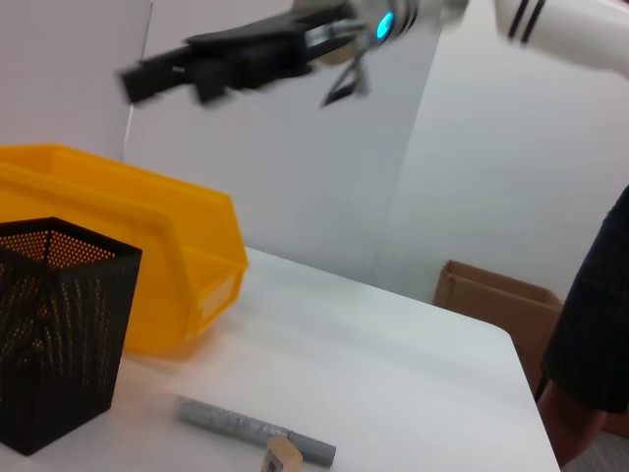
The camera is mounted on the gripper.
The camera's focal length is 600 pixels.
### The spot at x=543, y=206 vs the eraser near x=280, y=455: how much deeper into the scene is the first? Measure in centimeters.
237.5cm

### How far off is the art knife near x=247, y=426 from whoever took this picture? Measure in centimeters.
38.9cm

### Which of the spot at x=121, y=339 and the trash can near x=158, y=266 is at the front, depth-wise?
the spot at x=121, y=339

